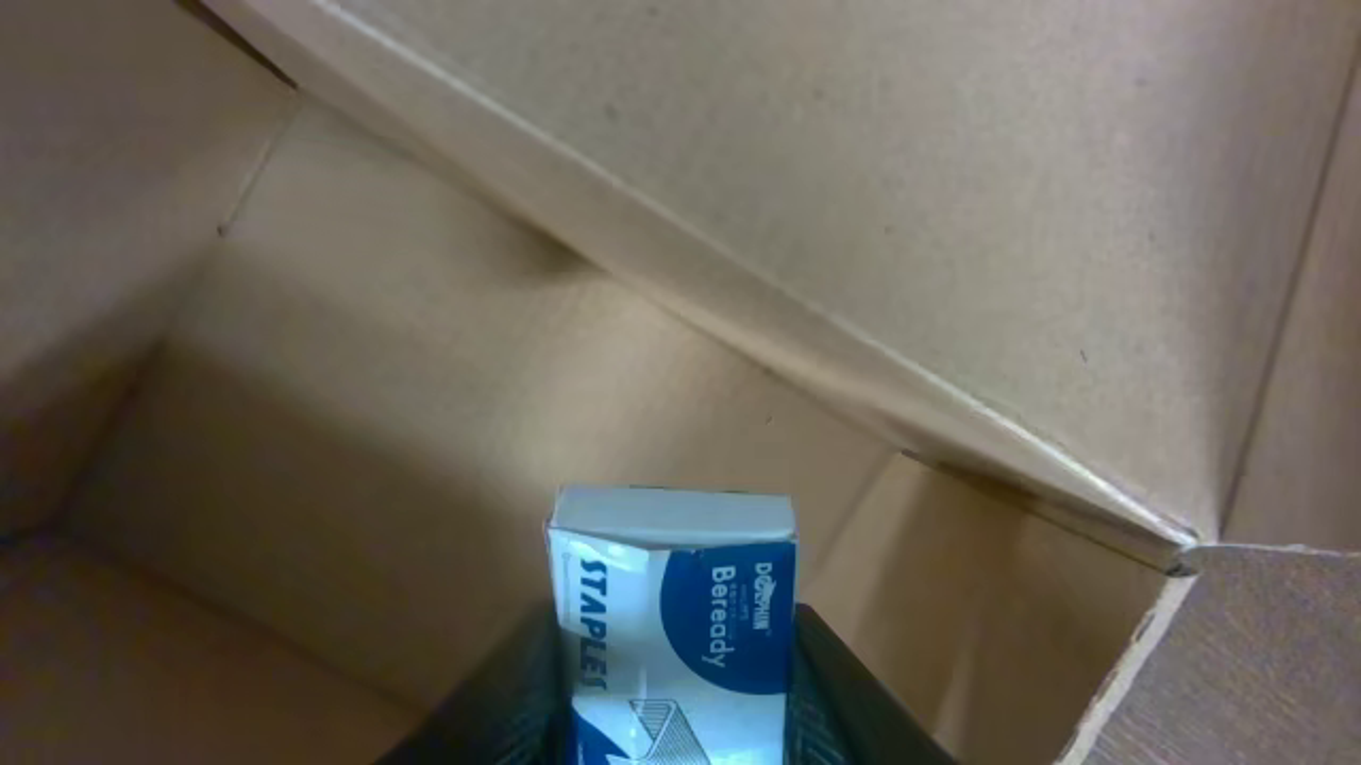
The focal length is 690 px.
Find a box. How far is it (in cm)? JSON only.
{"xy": [668, 559], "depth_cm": 7.8}
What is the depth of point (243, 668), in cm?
17.2
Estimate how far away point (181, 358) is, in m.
0.177
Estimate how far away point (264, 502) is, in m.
0.182
